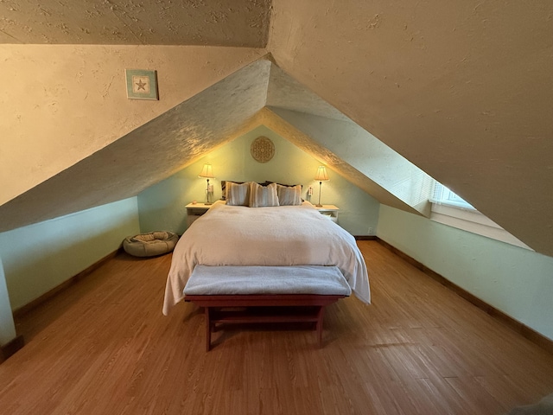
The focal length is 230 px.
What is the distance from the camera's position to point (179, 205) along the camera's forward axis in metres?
3.79

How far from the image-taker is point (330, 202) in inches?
158

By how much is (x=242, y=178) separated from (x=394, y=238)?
8.51ft

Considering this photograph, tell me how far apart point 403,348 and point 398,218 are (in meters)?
2.21

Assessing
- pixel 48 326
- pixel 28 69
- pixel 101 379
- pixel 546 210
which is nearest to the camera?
pixel 546 210

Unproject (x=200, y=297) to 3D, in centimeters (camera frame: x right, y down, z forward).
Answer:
(-49, 59, 150)

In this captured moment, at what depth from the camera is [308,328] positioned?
180 centimetres

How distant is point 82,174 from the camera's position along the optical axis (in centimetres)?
144

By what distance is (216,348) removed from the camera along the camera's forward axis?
1.58 metres

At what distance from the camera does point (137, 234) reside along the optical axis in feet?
11.1

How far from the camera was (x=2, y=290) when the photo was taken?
1437mm

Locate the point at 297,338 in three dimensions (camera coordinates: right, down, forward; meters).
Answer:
(0.16, 0.97, 1.70)

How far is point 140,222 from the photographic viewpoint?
374cm

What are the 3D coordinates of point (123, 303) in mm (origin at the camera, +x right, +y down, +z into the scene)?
(-1376, 865, 2057)

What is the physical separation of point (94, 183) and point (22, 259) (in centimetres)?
90

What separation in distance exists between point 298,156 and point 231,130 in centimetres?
134

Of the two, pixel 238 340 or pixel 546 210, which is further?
pixel 238 340

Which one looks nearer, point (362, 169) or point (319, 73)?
point (319, 73)

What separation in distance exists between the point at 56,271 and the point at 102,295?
481 millimetres

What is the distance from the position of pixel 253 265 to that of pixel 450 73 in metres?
1.59

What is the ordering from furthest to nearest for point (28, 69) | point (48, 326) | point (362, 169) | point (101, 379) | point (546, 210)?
point (362, 169)
point (48, 326)
point (101, 379)
point (28, 69)
point (546, 210)

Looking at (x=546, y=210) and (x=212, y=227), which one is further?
(x=212, y=227)

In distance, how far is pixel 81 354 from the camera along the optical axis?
1.51 metres
